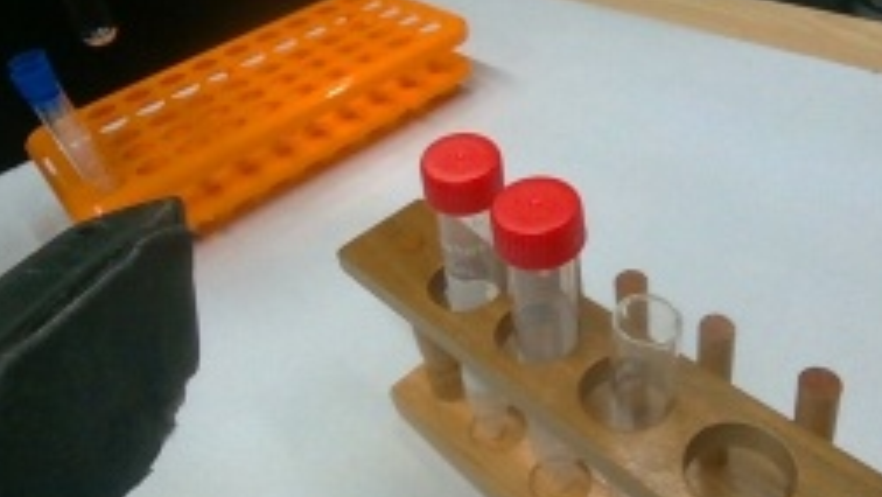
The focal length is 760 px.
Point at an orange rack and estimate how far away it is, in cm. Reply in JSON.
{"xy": [215, 131], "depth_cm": 40.4}
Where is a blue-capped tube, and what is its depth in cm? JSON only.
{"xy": [29, 71], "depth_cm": 33.0}
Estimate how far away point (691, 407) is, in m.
0.172
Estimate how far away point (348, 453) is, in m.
0.282
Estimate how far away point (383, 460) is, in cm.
27.7
